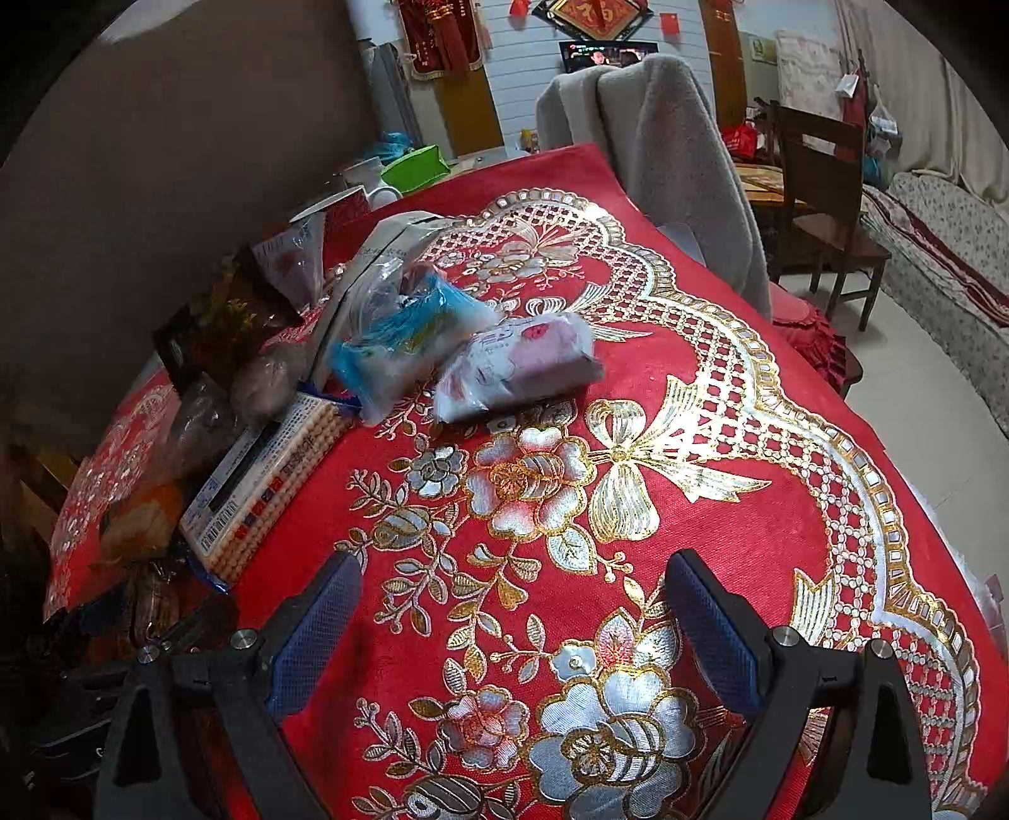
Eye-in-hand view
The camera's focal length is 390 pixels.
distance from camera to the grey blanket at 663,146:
26.2 cm
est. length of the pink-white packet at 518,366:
7.6 cm
